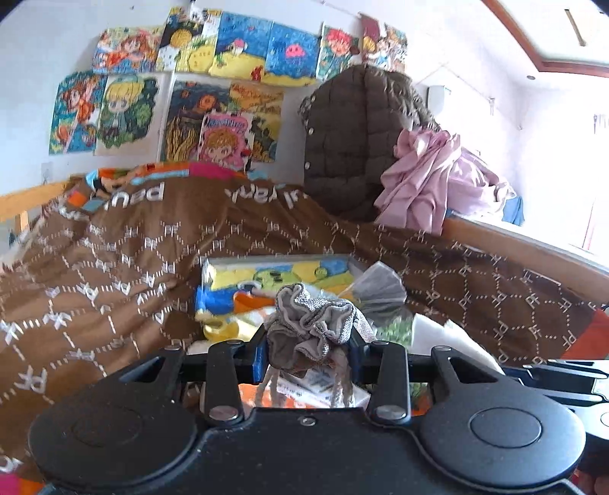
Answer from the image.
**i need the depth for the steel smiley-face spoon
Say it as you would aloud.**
not in this picture

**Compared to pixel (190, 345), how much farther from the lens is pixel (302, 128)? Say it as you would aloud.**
ninety-two centimetres

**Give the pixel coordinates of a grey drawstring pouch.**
(314, 323)

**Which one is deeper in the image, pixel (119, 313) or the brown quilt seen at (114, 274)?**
the brown quilt seen at (114, 274)

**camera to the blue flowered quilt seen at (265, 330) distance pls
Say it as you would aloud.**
not in view

